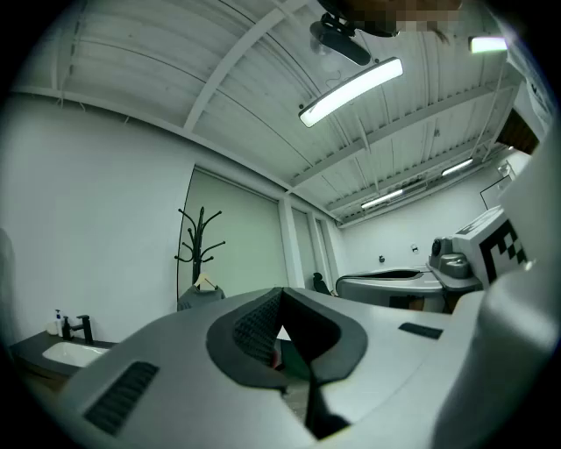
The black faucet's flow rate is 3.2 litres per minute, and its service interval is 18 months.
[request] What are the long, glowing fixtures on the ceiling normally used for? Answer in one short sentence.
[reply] They are used to light up the room.
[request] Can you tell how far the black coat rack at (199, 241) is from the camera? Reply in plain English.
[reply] Roughly 0.81 metres.
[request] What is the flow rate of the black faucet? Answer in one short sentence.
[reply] The black faucet's flow rate is 3.2 litres per minute.
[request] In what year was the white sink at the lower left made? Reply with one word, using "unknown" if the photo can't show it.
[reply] Unknown
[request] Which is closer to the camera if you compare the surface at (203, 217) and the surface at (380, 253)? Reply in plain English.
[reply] It looks like the surface at (203, 217) is nearer.
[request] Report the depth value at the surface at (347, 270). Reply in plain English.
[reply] The surface at (347, 270) sits about 3.86 metres away.
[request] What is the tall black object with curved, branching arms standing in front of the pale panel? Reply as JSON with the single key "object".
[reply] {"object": "coat rack"}
